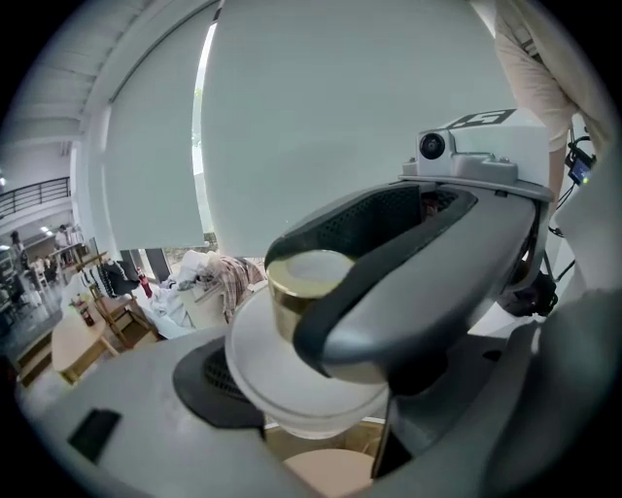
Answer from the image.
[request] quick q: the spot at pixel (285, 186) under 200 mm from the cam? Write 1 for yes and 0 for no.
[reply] 0
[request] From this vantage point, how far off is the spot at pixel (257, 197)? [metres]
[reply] 0.53 m.
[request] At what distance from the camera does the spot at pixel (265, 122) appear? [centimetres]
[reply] 44 cm.
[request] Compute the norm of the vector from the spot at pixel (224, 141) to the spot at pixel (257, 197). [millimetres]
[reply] 291 mm.
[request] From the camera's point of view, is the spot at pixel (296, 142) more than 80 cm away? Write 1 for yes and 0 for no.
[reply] 0
